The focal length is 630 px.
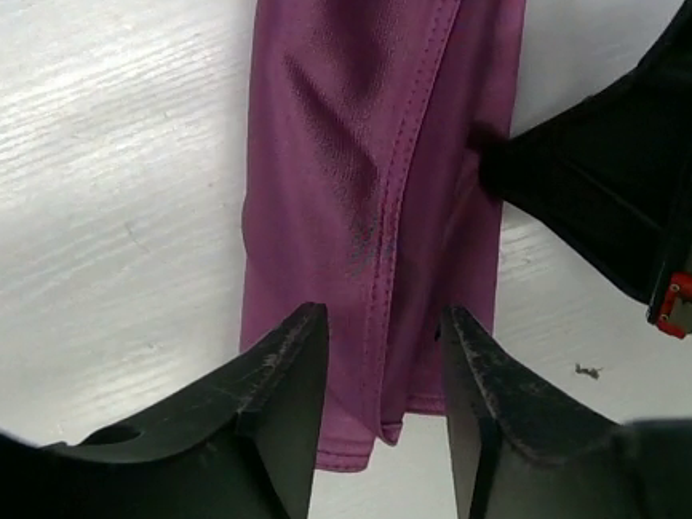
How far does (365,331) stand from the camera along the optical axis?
0.204m

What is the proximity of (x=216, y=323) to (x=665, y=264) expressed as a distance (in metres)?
0.153

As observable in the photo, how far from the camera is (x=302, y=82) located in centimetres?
19.8

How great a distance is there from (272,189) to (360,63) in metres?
0.050

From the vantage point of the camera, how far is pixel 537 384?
0.304ft

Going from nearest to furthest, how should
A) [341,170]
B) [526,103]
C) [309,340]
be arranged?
[309,340] < [341,170] < [526,103]

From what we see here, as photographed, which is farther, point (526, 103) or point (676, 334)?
point (526, 103)

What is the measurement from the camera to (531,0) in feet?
0.711

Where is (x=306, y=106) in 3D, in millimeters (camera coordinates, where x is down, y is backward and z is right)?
(-48, -198, -12)

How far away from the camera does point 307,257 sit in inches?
8.09

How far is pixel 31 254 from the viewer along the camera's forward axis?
0.724 ft

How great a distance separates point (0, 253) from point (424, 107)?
0.149 meters

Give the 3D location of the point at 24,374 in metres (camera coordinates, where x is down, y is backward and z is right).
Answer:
(0.040, -0.230, -0.112)

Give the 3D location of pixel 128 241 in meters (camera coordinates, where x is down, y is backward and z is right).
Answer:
(-0.006, -0.223, -0.074)

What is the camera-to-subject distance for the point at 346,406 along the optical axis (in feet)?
0.705

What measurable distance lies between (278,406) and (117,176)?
0.140 meters

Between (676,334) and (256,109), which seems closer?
(676,334)

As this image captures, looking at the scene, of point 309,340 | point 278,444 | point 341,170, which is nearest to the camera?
point 278,444

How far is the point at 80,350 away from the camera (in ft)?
0.754

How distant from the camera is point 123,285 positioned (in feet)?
0.741

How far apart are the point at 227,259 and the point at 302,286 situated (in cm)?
3.5

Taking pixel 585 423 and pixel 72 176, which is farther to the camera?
pixel 72 176

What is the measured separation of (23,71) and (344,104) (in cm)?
10.3
